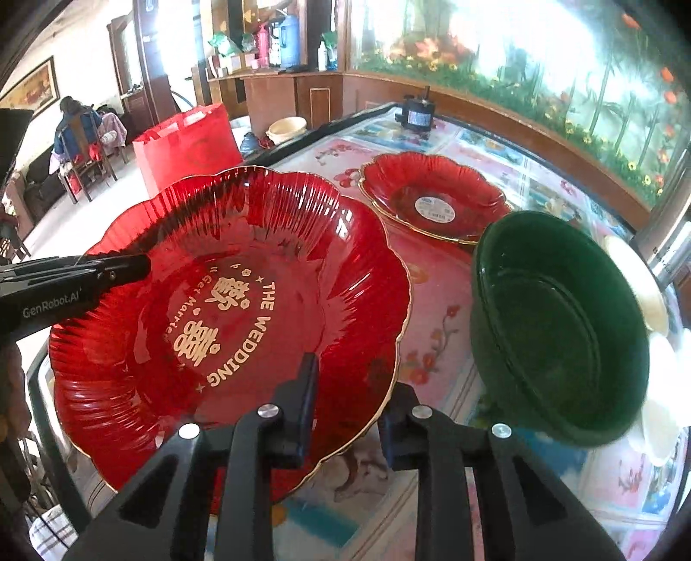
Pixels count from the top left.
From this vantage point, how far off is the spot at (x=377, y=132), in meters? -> 0.393 metres
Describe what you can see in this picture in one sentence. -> Black gripper jaws are around a shiny red dish with gold lettering, above a patterned table that also holds another red dish, a dark green container and some white bowls.
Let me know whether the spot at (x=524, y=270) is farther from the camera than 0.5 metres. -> no
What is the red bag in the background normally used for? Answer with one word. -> Carrying
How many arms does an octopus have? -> Eight arms
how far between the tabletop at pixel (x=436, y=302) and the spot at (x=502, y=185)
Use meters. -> 0.255 metres
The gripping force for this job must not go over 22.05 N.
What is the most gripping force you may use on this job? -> 22.05 N
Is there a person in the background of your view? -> Yes, someone is sitting on a chair in the background.
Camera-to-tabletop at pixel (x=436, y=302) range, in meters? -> 0.200 metres
